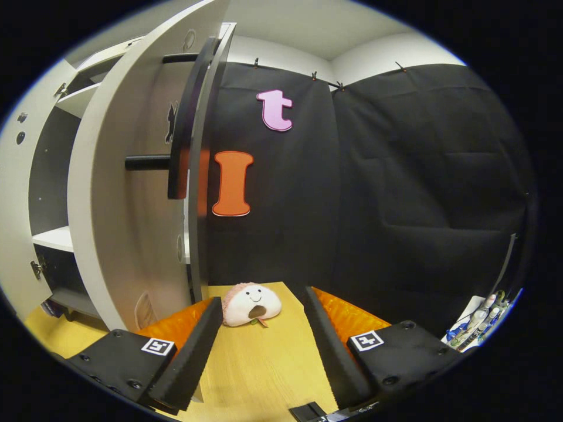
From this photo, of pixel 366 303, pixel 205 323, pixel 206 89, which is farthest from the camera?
pixel 366 303

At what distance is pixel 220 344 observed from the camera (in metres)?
0.394

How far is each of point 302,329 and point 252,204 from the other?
0.585 metres

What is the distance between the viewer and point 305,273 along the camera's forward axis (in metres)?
0.906

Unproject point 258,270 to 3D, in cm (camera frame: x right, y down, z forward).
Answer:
(-9.9, 31.2, 81.9)

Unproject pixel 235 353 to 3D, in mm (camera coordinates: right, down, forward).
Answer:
(-111, 452, 367)

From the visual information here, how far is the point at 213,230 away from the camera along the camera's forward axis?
0.720 metres

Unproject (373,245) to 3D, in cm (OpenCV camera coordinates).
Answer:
(43.4, 17.8, 78.2)

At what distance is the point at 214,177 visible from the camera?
692 millimetres

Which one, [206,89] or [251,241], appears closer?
[206,89]

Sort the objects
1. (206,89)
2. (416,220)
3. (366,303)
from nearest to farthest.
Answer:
1. (206,89)
2. (416,220)
3. (366,303)

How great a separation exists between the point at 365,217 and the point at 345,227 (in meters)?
0.125

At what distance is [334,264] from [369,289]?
251mm

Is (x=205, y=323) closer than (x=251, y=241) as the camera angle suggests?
Yes

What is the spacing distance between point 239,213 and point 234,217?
1.07 inches

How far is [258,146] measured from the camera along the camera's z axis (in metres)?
0.749

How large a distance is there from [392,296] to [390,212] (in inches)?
17.00

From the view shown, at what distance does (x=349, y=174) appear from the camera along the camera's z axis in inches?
35.12

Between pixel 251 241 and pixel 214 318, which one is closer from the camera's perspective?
pixel 214 318

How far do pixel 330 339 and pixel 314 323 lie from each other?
1.24 inches

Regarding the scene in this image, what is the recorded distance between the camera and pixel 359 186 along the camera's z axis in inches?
33.43

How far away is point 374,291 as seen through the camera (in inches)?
29.28

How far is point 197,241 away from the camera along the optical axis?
28.2cm
